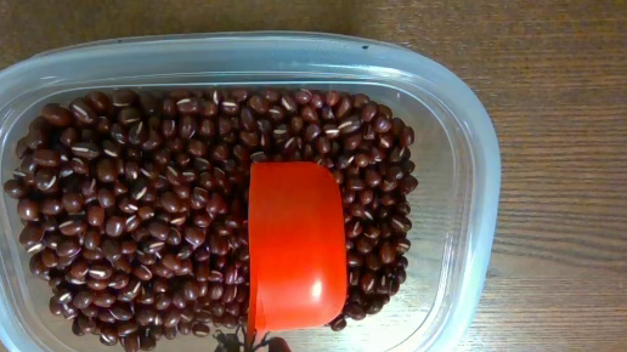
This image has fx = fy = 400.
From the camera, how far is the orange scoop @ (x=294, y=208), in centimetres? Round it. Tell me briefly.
The orange scoop @ (x=294, y=208) lies at roughly 12 centimetres from the camera.

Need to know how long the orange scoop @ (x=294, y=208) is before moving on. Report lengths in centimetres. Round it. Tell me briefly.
End to end, the orange scoop @ (x=294, y=208) spans about 5 centimetres.

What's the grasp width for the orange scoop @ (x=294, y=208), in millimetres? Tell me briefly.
A grasp on the orange scoop @ (x=294, y=208) requires a jaw opening of about 28 millimetres.

